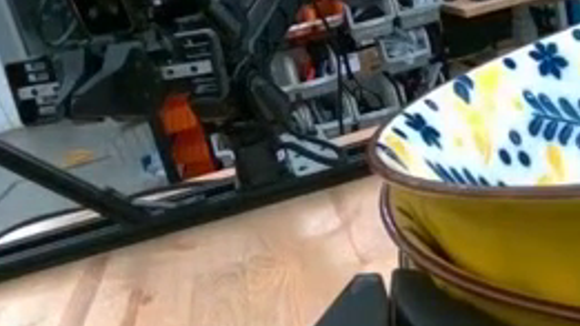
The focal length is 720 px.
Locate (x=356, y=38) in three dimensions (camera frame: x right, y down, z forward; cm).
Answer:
(24.3, -45.2, 265.3)

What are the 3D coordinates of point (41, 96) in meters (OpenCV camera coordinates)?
(-0.201, -0.054, 0.592)

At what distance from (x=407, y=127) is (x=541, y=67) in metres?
0.042

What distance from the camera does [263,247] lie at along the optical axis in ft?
2.198

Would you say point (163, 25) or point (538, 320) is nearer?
point (538, 320)

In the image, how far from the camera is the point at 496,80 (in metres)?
0.160

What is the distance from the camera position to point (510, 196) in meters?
0.079

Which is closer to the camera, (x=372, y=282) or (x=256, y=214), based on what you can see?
(x=372, y=282)

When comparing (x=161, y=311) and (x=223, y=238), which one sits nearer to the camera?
(x=161, y=311)

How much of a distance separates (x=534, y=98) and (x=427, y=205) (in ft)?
0.262

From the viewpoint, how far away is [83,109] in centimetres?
53.0

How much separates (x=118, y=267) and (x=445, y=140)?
0.623 m

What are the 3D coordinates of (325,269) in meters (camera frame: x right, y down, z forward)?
(0.029, 0.087, 0.589)

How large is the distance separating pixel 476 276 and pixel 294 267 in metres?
0.528

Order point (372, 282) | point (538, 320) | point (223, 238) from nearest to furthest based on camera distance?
point (538, 320) < point (372, 282) < point (223, 238)

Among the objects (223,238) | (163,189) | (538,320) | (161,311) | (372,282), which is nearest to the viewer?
(538,320)

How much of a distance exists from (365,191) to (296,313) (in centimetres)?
23.8

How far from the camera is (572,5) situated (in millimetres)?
2616

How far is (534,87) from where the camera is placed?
16.2 cm

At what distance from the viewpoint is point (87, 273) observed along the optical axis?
737mm

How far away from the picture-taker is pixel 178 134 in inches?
121.24

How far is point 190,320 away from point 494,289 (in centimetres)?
50.8

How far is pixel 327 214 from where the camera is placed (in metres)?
0.705
